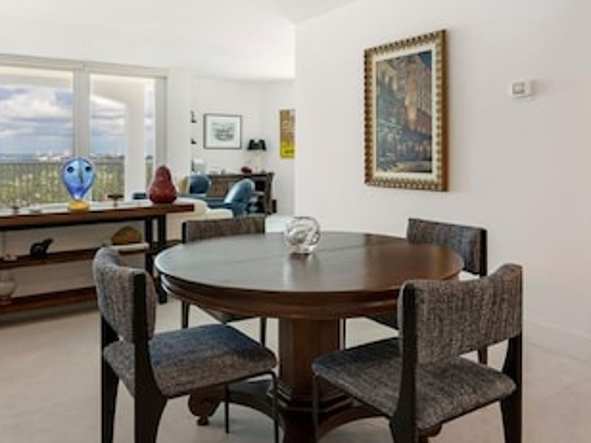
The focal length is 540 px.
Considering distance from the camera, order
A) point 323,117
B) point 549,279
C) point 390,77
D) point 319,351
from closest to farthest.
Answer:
point 319,351
point 549,279
point 390,77
point 323,117

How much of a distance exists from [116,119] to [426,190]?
5.85m

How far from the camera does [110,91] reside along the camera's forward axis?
318 inches

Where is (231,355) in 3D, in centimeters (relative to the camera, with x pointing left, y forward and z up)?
(22, 192, -44)

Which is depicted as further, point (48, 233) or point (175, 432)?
point (48, 233)

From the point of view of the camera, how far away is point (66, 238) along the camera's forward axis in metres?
4.22

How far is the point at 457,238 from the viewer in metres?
2.57

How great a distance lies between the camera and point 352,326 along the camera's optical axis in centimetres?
372

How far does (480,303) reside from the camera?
5.05 ft

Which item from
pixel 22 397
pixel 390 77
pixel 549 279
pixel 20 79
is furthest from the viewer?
pixel 20 79

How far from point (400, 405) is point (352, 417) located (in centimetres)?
58

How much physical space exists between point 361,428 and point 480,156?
1910 millimetres

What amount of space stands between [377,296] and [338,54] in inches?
129

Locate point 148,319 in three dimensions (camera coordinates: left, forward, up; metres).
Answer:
(0.44, 1.67, -0.28)

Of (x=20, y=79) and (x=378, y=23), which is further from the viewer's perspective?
(x=20, y=79)

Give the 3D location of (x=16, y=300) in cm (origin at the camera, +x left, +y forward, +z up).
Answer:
(196, 391, -53)

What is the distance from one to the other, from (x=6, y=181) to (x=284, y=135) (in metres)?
4.61

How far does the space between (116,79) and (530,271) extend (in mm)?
6803

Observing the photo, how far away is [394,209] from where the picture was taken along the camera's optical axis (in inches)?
163

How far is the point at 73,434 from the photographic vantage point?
2.36 m

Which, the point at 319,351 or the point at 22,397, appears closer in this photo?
the point at 319,351

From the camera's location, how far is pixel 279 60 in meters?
7.27

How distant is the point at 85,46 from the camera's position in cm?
643
